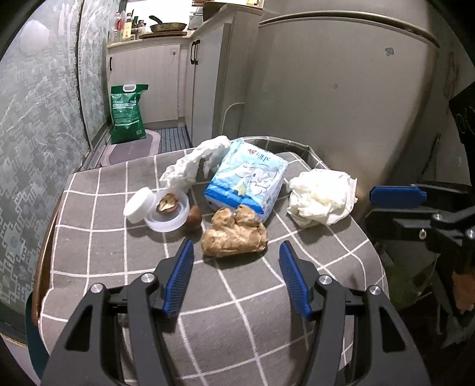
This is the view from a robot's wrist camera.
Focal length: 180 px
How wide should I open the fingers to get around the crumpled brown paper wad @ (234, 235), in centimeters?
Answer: 3.1 centimeters
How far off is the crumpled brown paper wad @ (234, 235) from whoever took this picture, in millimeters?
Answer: 117 millimeters
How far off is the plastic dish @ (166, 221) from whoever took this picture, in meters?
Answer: 0.135 meters
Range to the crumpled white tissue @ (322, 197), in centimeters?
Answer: 14.6 centimeters
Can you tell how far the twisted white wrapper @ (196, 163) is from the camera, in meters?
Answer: 0.147 meters
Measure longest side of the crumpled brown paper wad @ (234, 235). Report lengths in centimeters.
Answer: 4.4 centimeters
